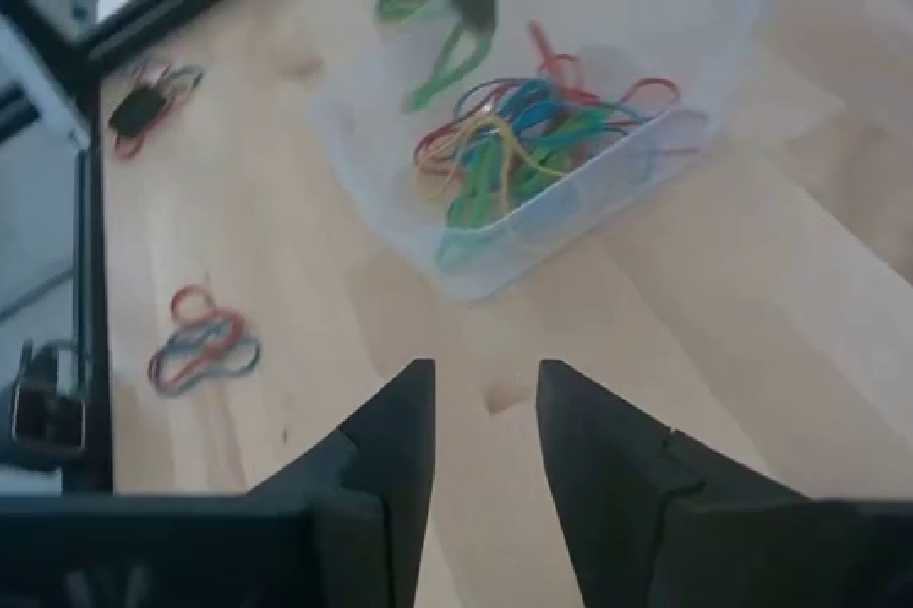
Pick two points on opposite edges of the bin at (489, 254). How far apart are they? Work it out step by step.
Physical size ≈ 25.3 cm
Edge pixels: (328, 150), (704, 150)
Size in pixels = 704 - 328 = 376 px
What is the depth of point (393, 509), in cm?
6.3
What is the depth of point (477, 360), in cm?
28.7
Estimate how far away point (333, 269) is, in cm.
35.3
